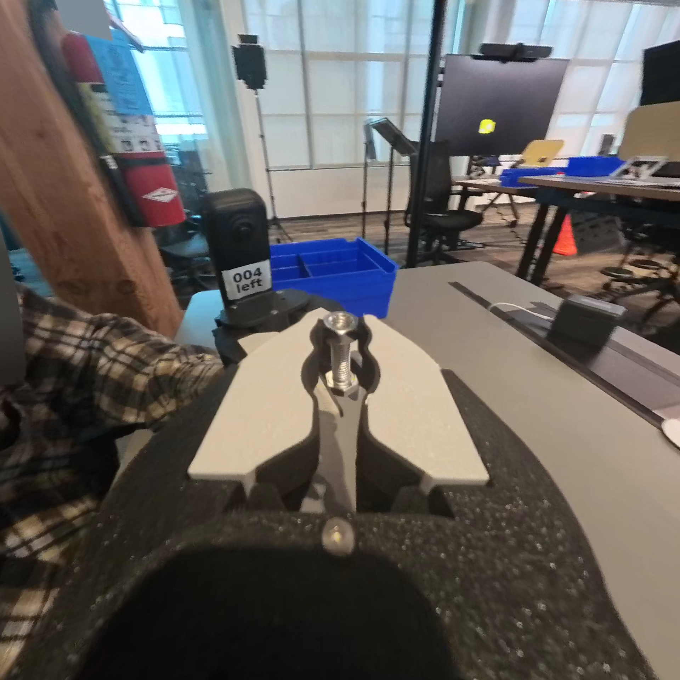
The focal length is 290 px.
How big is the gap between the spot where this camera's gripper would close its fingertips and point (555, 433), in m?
0.318

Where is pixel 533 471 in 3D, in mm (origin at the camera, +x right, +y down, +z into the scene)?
(44, 30, 64)

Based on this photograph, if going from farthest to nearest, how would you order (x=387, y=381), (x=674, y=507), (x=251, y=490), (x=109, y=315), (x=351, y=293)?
(x=351, y=293) → (x=109, y=315) → (x=674, y=507) → (x=387, y=381) → (x=251, y=490)

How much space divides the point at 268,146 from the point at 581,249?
416.9 cm

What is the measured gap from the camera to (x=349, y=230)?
4211 millimetres

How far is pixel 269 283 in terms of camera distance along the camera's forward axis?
0.253m

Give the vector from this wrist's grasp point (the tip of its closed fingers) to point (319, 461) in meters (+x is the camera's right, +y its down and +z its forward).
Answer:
(-0.021, 0.136, 0.155)

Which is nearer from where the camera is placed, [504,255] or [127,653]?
[127,653]

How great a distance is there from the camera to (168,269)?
7.469 feet

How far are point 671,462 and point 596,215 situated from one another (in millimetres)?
2705

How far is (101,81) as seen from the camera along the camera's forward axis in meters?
0.482

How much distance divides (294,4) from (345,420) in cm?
537.3

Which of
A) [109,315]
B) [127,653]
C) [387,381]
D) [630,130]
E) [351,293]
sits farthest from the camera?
[630,130]

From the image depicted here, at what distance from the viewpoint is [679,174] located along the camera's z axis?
4.779ft

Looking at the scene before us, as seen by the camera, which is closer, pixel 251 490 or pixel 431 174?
pixel 251 490

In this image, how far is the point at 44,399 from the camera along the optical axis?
0.305 m

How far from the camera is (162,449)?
6.8cm

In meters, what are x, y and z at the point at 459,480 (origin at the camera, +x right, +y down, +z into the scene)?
(0.026, 0.031, 0.062)

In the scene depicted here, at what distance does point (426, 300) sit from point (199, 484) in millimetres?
593

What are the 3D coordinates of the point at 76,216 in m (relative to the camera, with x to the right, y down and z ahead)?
(-0.505, -0.235, 0.546)

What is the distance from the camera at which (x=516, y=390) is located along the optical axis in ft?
1.236

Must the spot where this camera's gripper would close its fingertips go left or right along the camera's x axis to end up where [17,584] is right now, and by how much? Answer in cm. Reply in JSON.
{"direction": "left", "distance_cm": 23.5}

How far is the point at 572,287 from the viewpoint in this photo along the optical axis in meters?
2.440

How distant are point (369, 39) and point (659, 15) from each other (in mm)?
4759

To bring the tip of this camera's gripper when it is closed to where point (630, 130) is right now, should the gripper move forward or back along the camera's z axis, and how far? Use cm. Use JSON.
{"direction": "forward", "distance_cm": 133.8}

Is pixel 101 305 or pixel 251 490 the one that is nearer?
pixel 251 490

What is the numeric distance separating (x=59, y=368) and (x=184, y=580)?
38.5cm
